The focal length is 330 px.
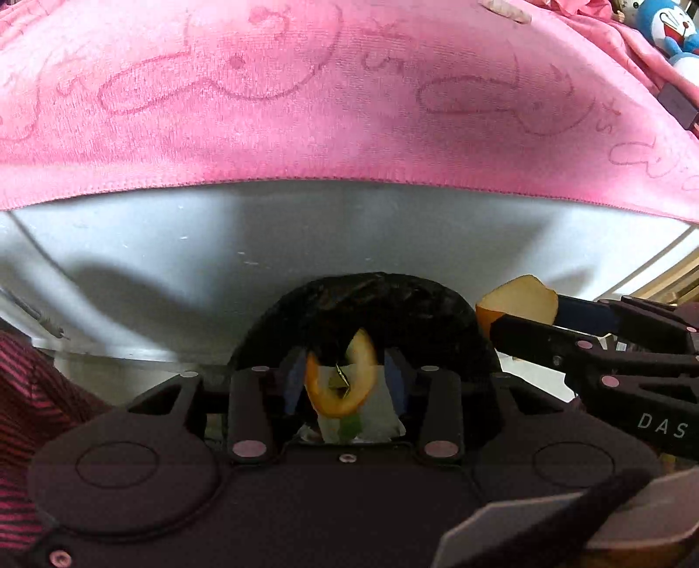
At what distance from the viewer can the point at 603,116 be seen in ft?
0.407

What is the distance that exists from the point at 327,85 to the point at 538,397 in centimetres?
13.2

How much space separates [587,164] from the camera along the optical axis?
152mm

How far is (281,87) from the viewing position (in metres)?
0.112

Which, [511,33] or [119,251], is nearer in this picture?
[511,33]

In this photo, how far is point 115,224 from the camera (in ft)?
0.745

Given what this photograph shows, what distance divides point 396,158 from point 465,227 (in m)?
0.156

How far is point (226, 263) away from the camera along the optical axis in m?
0.298

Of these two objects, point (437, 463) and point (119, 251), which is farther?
point (119, 251)

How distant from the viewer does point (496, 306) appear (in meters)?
0.160

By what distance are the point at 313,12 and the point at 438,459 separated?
0.478ft

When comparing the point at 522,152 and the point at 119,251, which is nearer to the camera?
the point at 522,152

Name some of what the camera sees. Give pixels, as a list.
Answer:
- black bin bag (371, 301)

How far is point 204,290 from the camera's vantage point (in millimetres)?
340

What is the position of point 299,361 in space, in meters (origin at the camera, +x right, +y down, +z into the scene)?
(-0.019, 0.033, 0.123)

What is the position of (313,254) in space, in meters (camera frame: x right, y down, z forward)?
(-0.032, -0.021, 0.299)

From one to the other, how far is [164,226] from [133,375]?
0.504 m

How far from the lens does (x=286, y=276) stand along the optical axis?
32.8 cm
